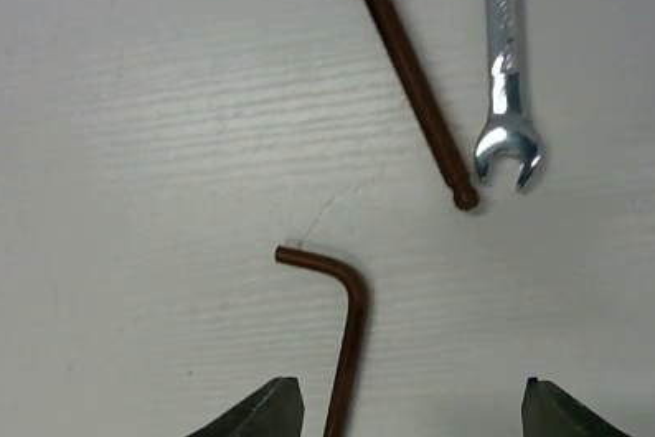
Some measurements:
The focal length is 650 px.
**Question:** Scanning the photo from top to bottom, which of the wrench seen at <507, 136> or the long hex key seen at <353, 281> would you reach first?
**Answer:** The wrench

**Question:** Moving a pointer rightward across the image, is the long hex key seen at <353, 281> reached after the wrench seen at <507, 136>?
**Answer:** No

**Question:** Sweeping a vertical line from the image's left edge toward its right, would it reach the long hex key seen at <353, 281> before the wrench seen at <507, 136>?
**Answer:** Yes

